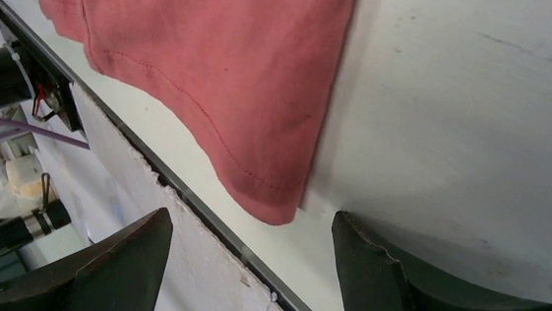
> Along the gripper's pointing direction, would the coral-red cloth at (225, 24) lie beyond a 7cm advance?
nope
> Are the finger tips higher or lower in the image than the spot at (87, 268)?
higher
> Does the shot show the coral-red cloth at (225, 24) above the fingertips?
yep
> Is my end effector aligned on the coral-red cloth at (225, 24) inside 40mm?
nope
